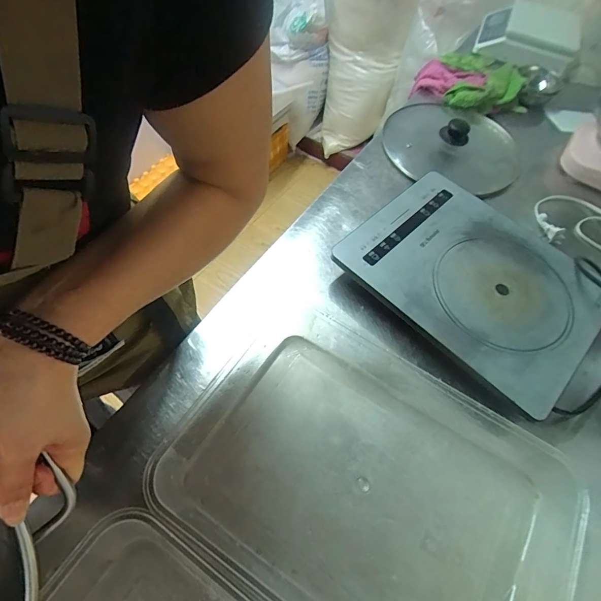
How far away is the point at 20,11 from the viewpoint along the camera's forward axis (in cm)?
14.4

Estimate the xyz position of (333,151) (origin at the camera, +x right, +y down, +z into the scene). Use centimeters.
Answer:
(16.0, -73.1, 185.5)

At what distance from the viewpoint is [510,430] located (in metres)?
0.445

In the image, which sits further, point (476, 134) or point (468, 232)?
point (476, 134)

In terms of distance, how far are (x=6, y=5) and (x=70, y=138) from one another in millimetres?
50

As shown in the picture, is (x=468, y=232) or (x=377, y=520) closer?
(x=377, y=520)

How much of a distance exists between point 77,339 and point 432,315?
1.373ft

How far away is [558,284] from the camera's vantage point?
560 millimetres

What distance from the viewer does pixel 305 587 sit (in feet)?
1.265

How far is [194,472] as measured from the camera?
1.429 ft

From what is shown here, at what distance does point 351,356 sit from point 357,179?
38.2 cm

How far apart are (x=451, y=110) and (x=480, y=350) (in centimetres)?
60.2

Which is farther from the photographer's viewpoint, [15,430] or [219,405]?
[219,405]

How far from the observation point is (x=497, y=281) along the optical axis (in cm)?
54.6

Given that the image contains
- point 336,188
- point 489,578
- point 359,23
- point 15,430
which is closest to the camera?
point 15,430

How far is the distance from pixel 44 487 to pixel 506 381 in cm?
48.0

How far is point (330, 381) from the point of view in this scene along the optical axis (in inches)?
19.87

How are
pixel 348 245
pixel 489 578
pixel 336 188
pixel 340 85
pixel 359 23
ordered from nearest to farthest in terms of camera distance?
pixel 489 578 < pixel 348 245 < pixel 336 188 < pixel 359 23 < pixel 340 85

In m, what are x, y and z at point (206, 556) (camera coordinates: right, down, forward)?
(-0.088, 0.240, 0.356)

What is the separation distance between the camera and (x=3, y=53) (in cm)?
14.9

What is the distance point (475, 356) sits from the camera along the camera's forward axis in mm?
487

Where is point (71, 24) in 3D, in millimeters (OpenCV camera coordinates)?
(-93, -112, 153)

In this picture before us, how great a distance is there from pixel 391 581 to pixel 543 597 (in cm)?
14.9
